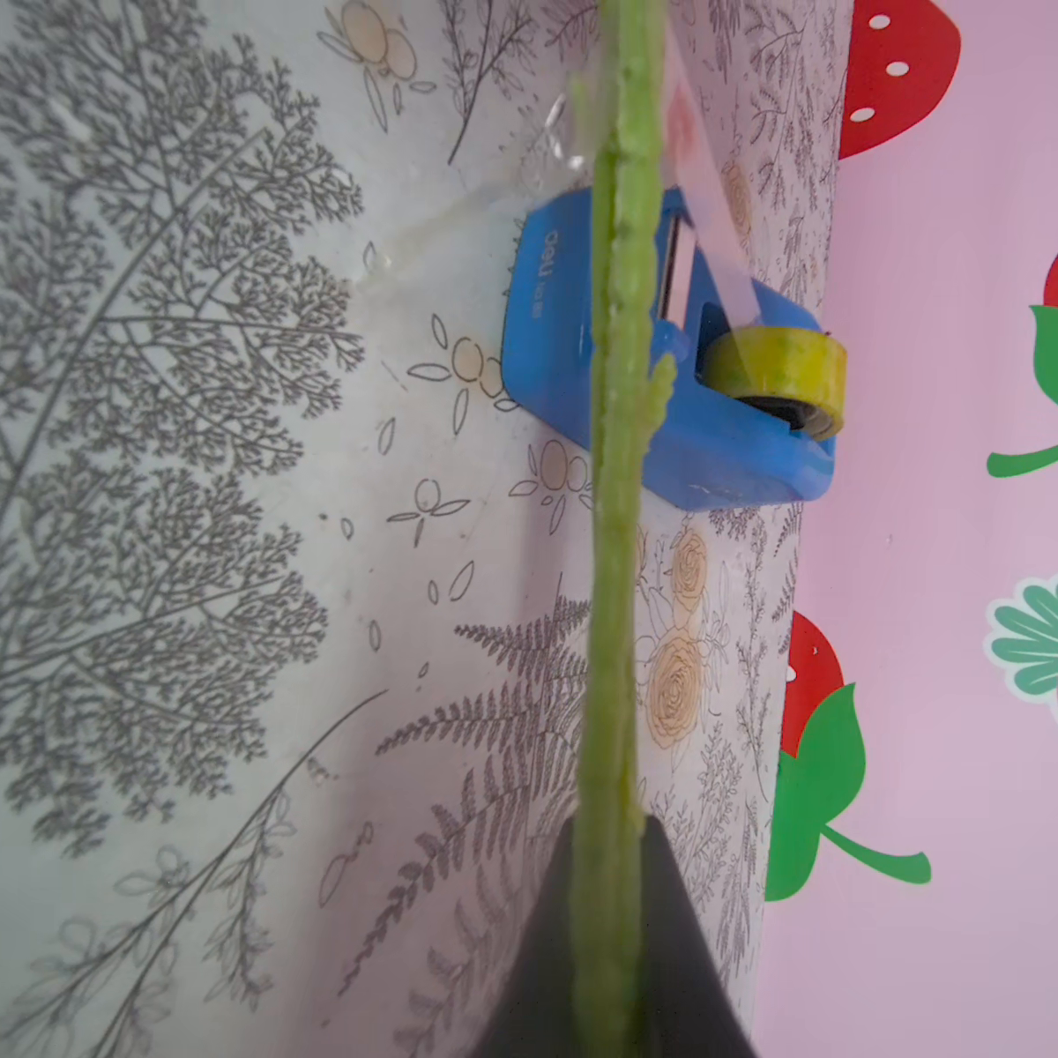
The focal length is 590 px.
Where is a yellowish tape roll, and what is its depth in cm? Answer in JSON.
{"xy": [778, 368], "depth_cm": 16.2}
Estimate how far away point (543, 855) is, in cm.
16.5
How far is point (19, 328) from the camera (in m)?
0.080
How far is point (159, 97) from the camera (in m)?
0.092
